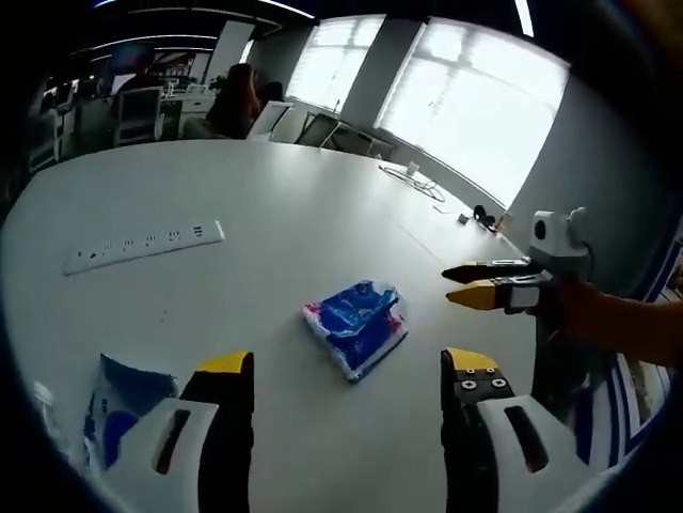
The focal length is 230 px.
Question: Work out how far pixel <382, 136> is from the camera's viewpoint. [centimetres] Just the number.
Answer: 232.7

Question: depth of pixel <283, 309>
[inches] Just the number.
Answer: 10.6

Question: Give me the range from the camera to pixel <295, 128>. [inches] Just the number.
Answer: 125.4

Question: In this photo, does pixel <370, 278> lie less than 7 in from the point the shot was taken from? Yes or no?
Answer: no

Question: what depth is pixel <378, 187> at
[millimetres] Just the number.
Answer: 846

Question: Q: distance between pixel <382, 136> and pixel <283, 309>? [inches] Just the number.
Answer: 100.6

